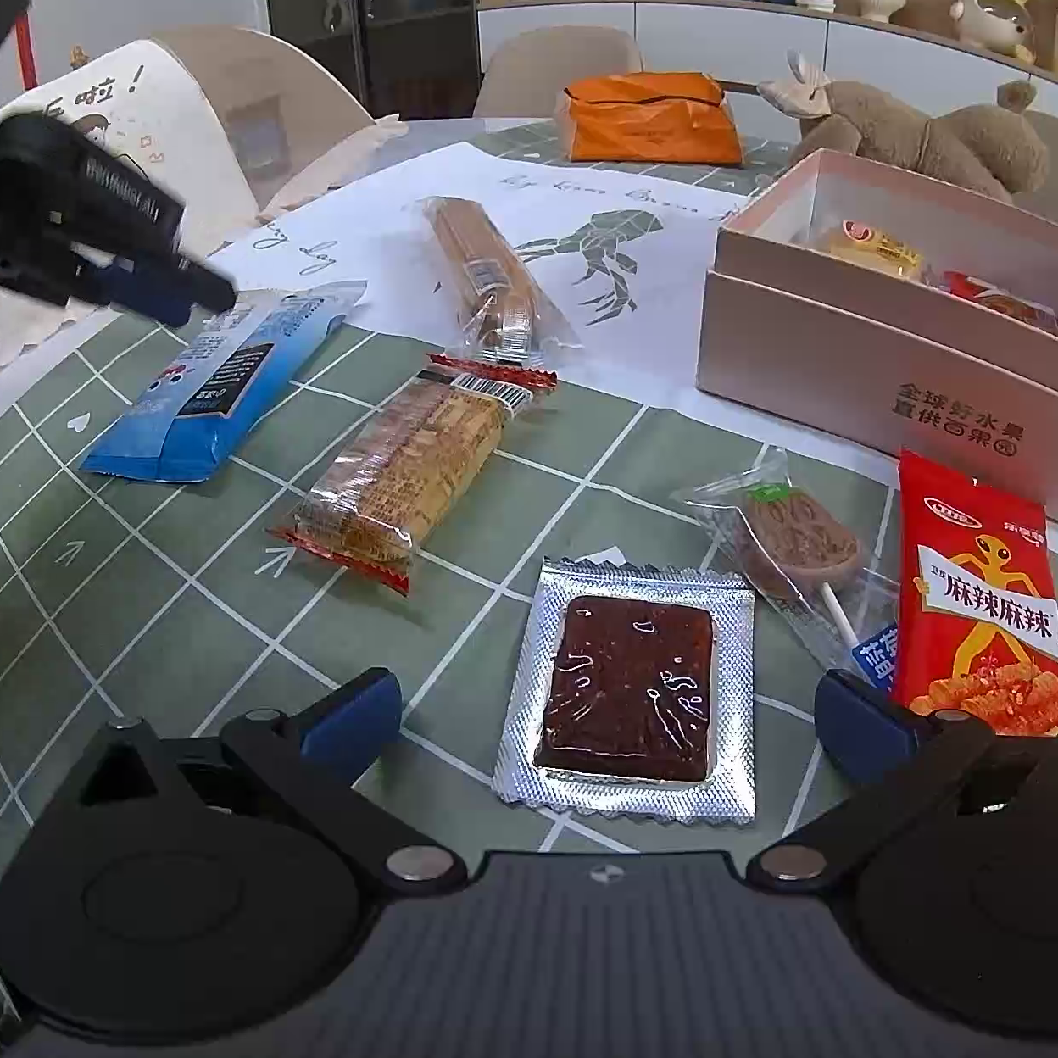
Which is nearer in depth, the silver packet seen at 723,795 or the pink cardboard box seen at 808,336? Reply in plain English.
=> Of the pink cardboard box seen at 808,336 and the silver packet seen at 723,795, the one nearer the lens is the silver packet.
Judging by the image, how wide do you think the silver packet seen at 723,795 is? Give it in inches. Reply in plain English.
=> The width of the silver packet seen at 723,795 is 2.4 in.
I'd like to know the distance between the orange bag seen at 648,114 and the silver packet seen at 723,795. Give it in inches. Reply in plain English.
=> The Euclidean distance from the orange bag seen at 648,114 to the silver packet seen at 723,795 measures 21.0 in.
Work out how far the orange bag seen at 648,114 is from the camera's viewpoint. Give it in inches. Reply in plain English.
=> The camera is separated from the orange bag seen at 648,114 by 18.2 in.
